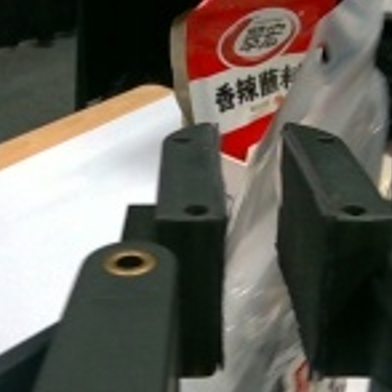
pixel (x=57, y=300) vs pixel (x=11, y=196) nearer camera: Pixel (x=57, y=300).
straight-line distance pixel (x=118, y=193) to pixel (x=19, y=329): 19.7 cm.
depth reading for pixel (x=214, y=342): 9.2 cm.
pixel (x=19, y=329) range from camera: 42.1 cm.
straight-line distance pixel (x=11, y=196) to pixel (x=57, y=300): 16.0 cm.
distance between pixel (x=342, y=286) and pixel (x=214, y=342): 2.2 cm.
